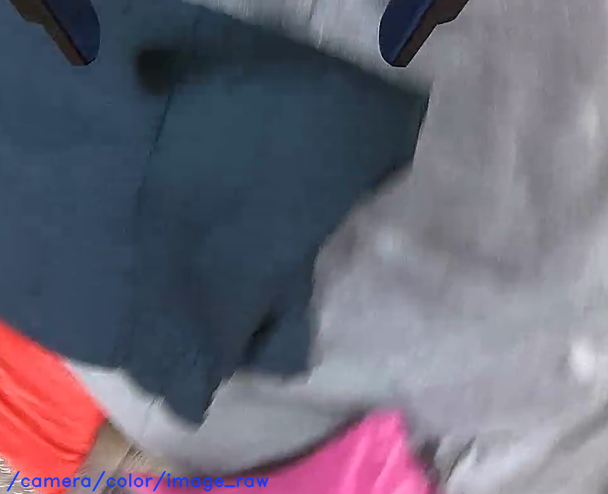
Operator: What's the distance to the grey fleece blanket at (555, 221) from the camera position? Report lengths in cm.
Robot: 16.4 centimeters
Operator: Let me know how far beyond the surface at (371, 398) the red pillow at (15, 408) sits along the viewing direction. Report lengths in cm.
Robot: 25.1 centimeters
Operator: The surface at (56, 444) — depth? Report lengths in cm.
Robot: 56.4 centimeters
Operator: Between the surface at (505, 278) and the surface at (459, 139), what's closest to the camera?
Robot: The surface at (459, 139)
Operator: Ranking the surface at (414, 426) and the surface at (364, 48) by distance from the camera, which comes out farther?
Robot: The surface at (414, 426)
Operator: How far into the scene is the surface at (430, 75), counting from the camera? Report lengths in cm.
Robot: 14.4 centimeters
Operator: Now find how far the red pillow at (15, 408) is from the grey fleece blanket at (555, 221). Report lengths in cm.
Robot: 82.9 centimeters
